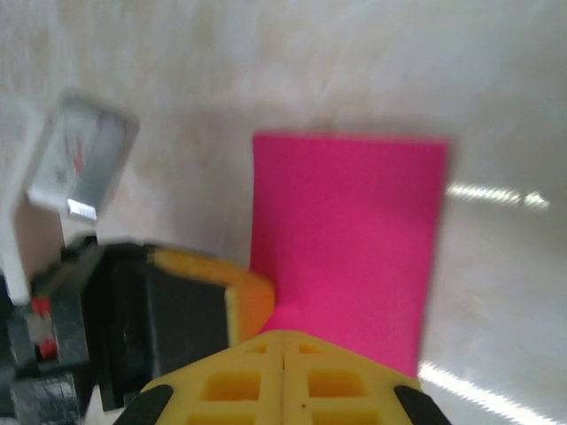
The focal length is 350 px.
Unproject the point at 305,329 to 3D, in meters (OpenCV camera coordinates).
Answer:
(0.010, 0.055, 0.170)

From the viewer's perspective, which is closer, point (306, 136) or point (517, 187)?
point (517, 187)

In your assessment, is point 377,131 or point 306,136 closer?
point 377,131

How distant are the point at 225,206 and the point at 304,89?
7.7cm

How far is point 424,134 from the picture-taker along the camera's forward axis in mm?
126

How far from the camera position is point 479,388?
0.12 m

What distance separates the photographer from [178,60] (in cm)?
20.6

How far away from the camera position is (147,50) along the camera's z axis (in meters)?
0.22

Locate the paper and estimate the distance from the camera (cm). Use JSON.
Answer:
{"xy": [350, 230], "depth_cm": 14.9}

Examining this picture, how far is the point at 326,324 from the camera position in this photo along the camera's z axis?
0.16 m

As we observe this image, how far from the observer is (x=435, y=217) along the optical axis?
0.418 ft

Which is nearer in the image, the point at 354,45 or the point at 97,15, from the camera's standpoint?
the point at 354,45

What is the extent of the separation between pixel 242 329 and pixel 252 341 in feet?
0.22

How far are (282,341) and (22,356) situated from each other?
0.308ft

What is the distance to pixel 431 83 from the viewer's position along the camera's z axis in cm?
12.3

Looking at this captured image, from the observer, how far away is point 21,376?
0.11 m

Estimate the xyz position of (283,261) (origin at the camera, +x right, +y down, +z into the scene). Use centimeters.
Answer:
(0.0, 2.3, 17.4)

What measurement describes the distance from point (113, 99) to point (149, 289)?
0.18 m
